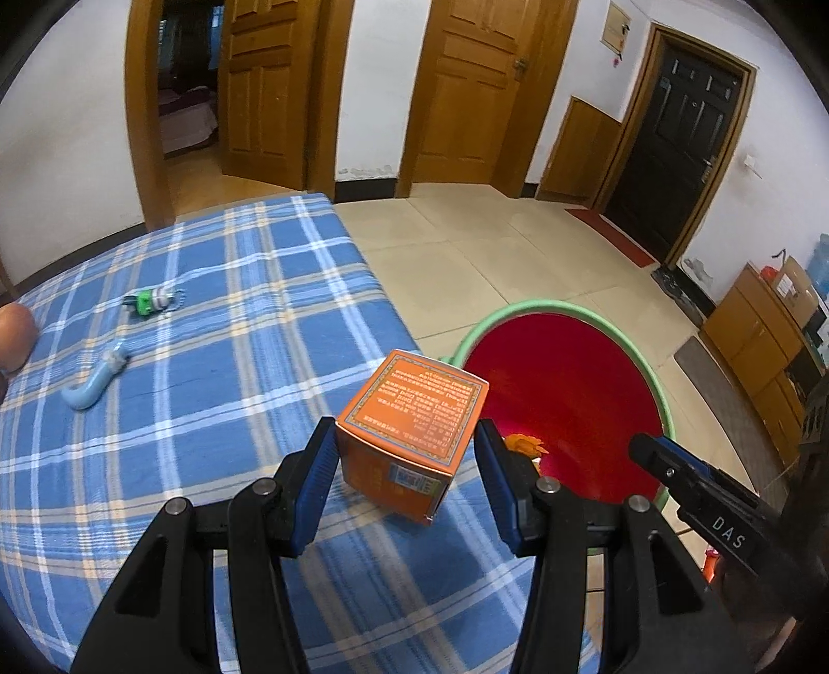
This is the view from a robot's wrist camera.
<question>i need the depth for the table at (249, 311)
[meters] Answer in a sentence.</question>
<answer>Seen from the camera, the table at (249, 311) lies at a depth of 0.225 m.</answer>
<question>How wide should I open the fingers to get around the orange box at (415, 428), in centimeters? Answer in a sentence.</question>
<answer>The orange box at (415, 428) has a width of 4.4 cm.</answer>
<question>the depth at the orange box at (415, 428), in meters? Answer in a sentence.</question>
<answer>The orange box at (415, 428) lies at roughly 0.107 m from the camera.</answer>
